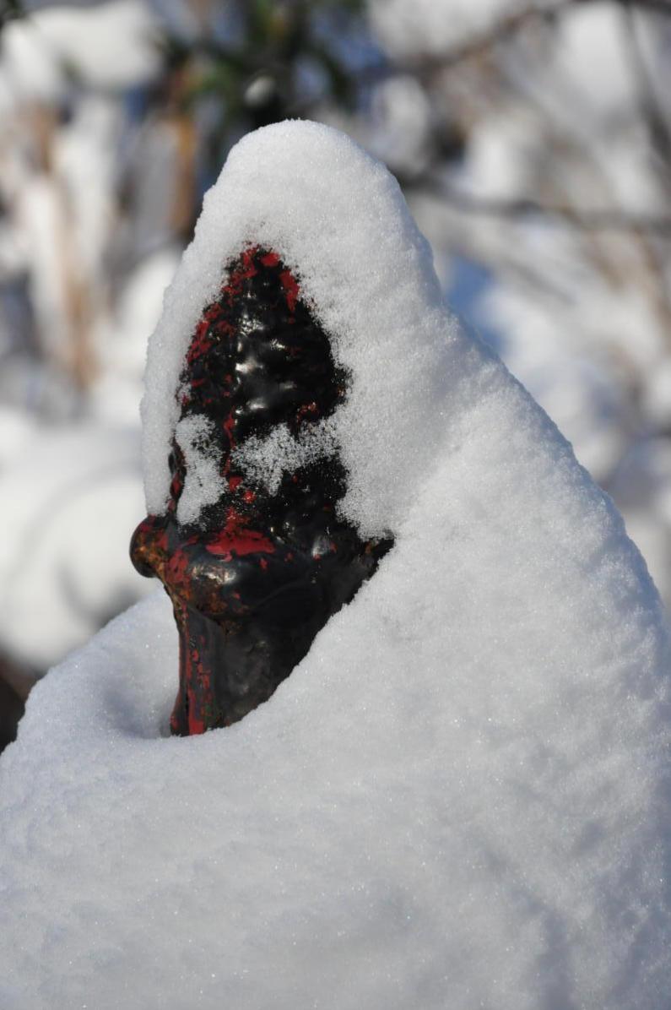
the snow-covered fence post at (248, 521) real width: 0.057 m.
